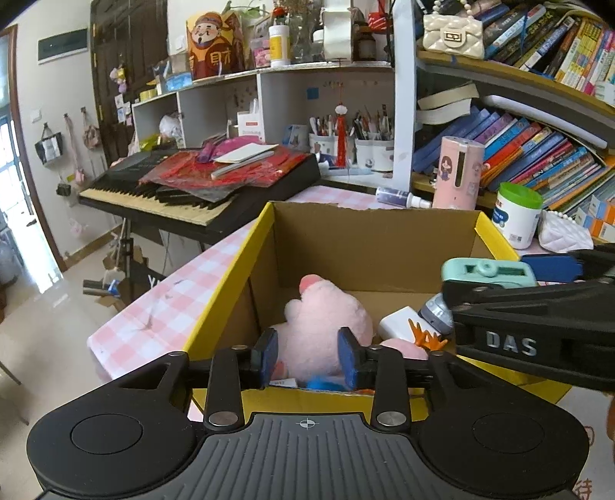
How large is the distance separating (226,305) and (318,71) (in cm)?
83.4

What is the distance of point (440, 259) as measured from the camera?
309mm

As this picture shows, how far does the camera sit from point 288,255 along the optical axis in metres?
0.331

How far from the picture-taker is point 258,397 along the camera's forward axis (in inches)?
4.88

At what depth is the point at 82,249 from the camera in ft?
6.174

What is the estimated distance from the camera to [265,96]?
71.1cm

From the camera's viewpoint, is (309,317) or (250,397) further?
(309,317)

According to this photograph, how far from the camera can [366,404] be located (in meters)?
0.119

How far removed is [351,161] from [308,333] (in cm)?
67.7

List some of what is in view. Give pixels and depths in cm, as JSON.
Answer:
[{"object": "pink plush toy", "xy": [327, 319], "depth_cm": 22.1}]

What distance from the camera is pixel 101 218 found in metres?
1.985

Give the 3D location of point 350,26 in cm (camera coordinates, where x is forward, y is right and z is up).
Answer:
(40.7, 7.9, 46.0)

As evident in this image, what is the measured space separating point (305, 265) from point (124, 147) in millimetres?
2097

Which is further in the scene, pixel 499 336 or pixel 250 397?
pixel 250 397

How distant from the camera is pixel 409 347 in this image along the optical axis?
205 millimetres

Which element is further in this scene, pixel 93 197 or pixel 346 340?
pixel 93 197

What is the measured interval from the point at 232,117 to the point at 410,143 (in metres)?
0.827

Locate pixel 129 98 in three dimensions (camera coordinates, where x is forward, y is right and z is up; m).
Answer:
(1.353, -1.161, 1.079)
